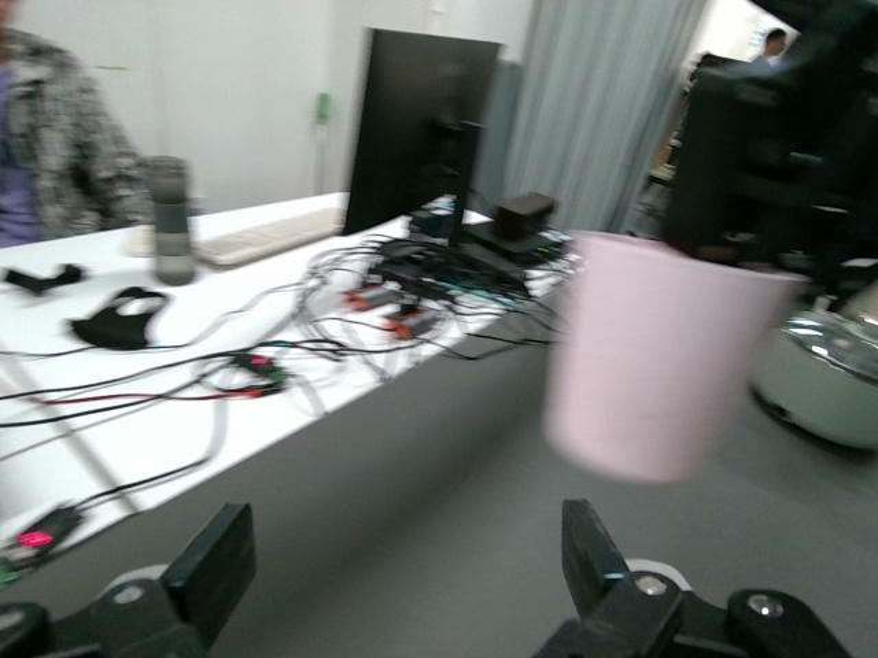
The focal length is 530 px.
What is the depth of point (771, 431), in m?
0.879
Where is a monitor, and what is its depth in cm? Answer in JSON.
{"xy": [428, 81], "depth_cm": 89.1}
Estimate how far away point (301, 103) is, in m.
2.468
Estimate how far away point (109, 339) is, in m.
0.772
